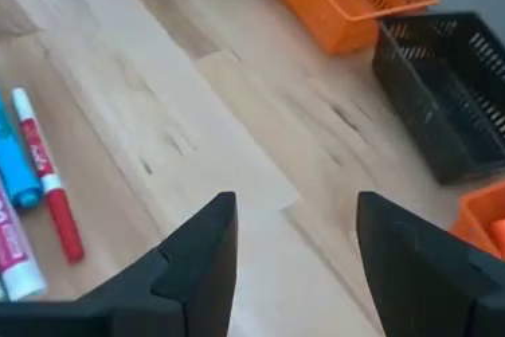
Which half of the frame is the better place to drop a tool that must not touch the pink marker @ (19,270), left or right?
right
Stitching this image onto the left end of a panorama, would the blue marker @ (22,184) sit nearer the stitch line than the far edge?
no
